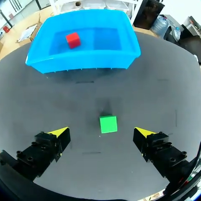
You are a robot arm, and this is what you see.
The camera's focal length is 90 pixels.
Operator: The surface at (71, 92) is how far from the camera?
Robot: 18 cm.
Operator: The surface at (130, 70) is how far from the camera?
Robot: 19 cm.
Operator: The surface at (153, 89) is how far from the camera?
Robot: 19 cm.
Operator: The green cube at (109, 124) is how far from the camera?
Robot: 15 cm.
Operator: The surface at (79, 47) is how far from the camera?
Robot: 19 cm.
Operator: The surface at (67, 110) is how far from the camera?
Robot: 18 cm.
